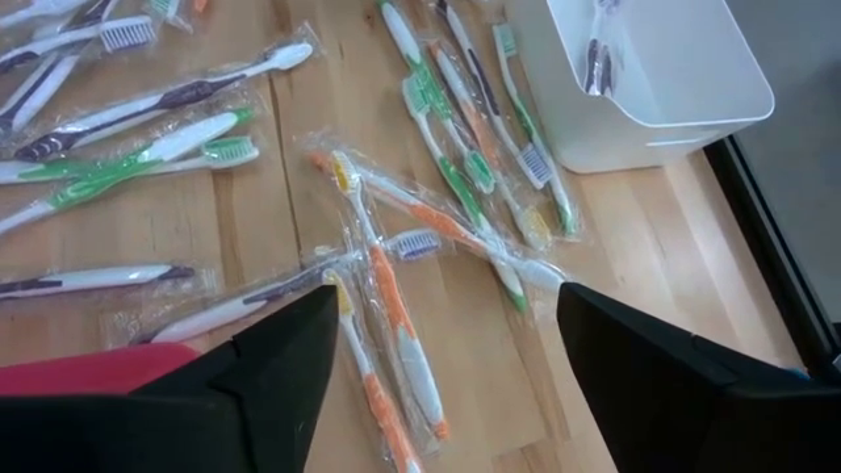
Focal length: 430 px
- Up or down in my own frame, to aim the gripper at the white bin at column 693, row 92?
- It's up in the gripper's frame.
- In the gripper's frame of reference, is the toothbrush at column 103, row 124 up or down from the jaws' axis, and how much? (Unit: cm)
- You'd move 2.9 cm up.
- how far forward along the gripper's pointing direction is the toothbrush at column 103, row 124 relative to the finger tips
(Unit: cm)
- Looks like 16.1 cm.
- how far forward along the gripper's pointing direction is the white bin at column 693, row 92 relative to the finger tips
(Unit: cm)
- Looks like 26.3 cm.
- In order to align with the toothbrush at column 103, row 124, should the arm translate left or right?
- From what I can see, left.
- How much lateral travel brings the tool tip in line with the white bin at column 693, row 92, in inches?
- It comes to 8.3 in right.
